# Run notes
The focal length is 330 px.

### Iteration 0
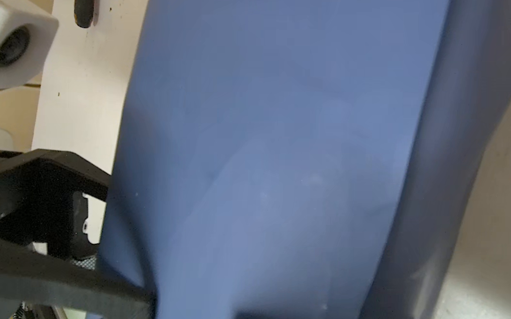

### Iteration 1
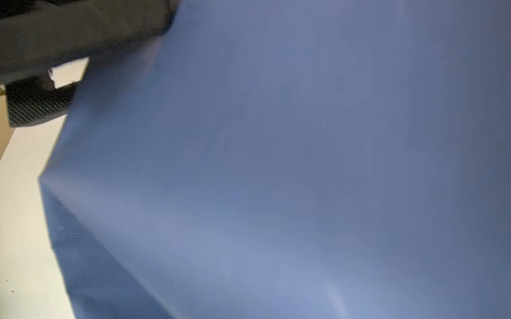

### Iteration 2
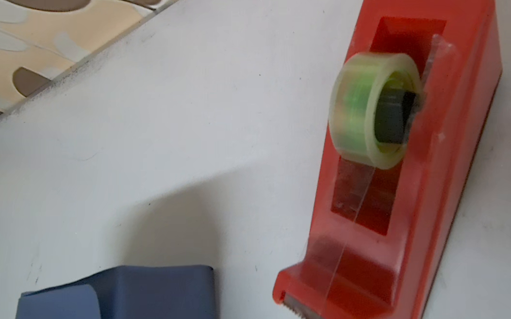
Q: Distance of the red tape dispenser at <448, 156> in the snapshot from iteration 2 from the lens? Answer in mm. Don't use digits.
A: one hundred twenty-five millimetres
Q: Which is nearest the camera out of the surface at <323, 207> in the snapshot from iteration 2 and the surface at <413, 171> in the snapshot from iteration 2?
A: the surface at <413, 171> in the snapshot from iteration 2
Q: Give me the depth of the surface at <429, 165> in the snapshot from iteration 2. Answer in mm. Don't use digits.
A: one hundred sixteen millimetres
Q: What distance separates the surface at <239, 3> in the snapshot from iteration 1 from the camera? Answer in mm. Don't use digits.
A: fifty-nine millimetres
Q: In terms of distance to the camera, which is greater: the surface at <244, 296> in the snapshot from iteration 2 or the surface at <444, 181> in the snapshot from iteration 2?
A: the surface at <244, 296> in the snapshot from iteration 2
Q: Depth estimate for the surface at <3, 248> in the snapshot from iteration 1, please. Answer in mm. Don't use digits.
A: four hundred three millimetres
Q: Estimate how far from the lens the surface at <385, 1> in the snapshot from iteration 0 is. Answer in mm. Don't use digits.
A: sixty-two millimetres
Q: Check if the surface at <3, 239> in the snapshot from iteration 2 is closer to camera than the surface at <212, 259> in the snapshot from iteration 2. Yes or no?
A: no
